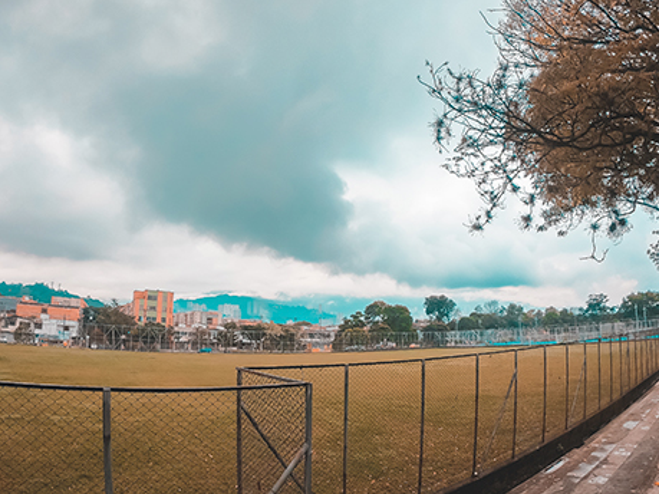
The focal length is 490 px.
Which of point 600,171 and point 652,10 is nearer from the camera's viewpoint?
point 652,10

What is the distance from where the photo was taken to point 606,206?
28.3 feet

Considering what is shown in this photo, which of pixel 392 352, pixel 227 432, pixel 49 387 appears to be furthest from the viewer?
pixel 392 352

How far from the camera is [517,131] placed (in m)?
6.38

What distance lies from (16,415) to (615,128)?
1215cm

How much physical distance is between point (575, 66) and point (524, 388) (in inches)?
677

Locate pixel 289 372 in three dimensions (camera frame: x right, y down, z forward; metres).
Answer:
(-1.90, 5.84, 22.64)

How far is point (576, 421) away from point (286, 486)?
9.60 m

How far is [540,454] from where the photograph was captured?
9.47 metres

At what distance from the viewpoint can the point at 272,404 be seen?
5.13 meters

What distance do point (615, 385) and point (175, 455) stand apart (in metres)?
16.9

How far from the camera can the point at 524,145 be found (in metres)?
6.83

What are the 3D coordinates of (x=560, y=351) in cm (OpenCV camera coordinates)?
(1980, 896, 4313)

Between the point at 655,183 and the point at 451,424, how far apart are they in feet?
28.1

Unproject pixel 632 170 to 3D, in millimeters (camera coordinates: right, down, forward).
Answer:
(4229, -1076, 7070)

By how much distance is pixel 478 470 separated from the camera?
8075mm

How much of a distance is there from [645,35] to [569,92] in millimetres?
1243

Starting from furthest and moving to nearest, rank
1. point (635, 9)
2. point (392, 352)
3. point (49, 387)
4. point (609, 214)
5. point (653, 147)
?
point (392, 352)
point (609, 214)
point (653, 147)
point (635, 9)
point (49, 387)

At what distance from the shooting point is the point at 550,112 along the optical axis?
6.26m

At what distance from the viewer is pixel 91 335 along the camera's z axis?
2678 inches

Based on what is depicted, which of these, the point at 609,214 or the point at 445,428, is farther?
the point at 445,428

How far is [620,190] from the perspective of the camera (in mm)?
8309
